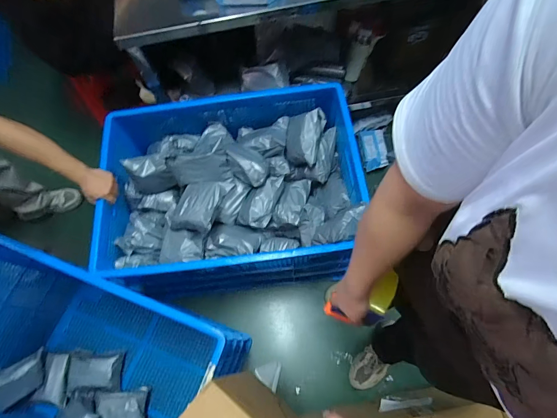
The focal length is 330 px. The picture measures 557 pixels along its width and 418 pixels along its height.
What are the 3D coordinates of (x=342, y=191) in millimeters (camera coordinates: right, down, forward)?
(208, -57, 1095)

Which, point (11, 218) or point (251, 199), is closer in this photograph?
point (251, 199)

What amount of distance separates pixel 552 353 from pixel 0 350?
55.18 inches

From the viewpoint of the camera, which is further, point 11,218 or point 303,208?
point 11,218

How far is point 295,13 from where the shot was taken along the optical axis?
0.92 m

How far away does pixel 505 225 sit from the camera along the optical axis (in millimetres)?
211

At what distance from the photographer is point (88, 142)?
205.0cm

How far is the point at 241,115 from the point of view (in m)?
1.12

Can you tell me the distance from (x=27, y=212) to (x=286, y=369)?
121.4 centimetres

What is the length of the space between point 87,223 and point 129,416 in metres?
1.04

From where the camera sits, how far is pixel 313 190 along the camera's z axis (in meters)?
1.16

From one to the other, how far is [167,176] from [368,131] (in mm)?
914

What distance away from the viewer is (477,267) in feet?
0.76

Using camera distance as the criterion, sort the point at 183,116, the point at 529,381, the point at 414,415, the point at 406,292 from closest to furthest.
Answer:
the point at 529,381 < the point at 406,292 < the point at 414,415 < the point at 183,116

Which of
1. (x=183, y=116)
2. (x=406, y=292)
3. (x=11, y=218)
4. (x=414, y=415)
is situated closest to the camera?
(x=406, y=292)

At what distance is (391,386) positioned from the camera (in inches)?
44.47

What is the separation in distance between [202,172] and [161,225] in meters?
0.23

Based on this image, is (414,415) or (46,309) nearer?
(414,415)

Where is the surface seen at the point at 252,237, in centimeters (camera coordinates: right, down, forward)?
(-8.3, 9.1, 106.1)

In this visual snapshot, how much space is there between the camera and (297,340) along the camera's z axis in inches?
48.68

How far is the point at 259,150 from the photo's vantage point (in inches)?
42.75

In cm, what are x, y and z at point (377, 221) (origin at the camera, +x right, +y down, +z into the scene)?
(11.8, 1.5, 39.7)

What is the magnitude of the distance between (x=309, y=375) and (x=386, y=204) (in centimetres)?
99.7
